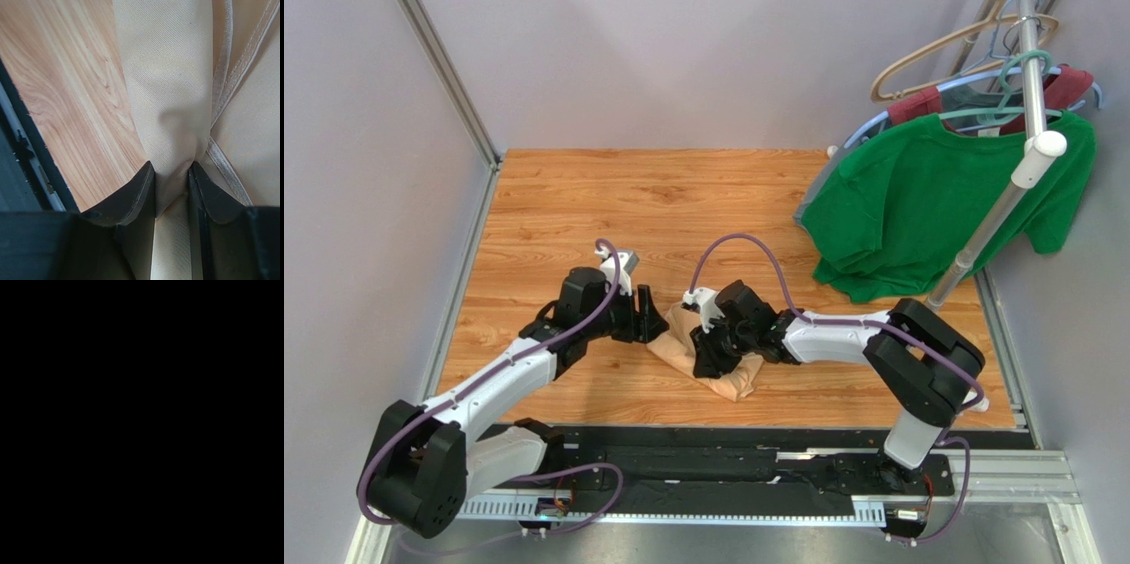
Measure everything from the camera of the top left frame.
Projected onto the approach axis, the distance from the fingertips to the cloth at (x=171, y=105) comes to 1 centimeter.
